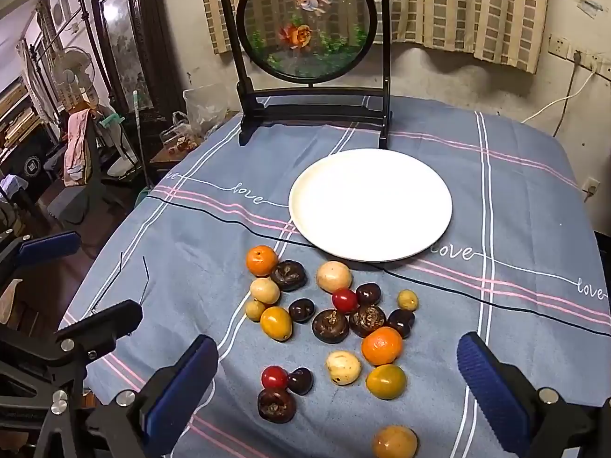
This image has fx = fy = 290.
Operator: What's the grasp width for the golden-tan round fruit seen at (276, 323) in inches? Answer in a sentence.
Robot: The width of the golden-tan round fruit seen at (276, 323) is 1.7 inches.
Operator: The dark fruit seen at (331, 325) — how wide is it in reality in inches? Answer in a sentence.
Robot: Side to side, the width of the dark fruit seen at (331, 325) is about 1.7 inches.
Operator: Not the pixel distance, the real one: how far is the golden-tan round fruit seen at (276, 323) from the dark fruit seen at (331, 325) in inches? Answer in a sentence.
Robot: The distance separating the golden-tan round fruit seen at (276, 323) and the dark fruit seen at (331, 325) is roughly 2.6 inches.
